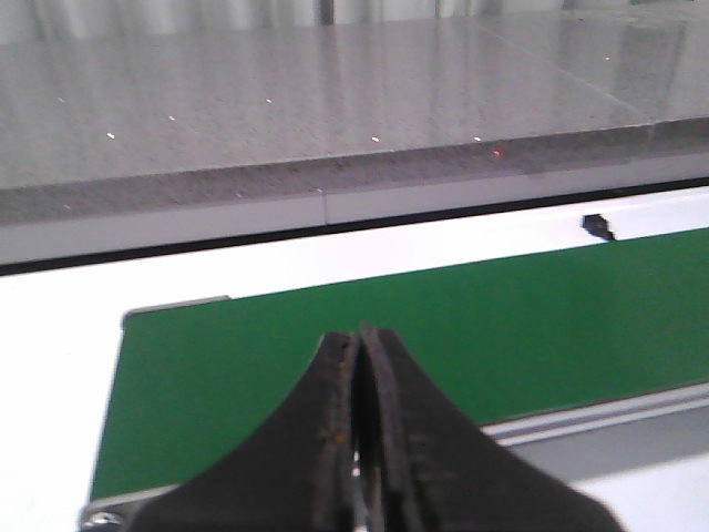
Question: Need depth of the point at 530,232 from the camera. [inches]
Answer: approx. 24.4 in

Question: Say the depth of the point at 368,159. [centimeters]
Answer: approx. 58.4 cm

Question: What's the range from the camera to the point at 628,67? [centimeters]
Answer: approx. 81.4 cm

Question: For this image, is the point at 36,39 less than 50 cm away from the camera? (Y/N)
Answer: N

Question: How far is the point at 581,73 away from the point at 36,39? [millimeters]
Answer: approx. 955 mm

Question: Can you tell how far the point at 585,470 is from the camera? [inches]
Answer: approx. 14.3 in

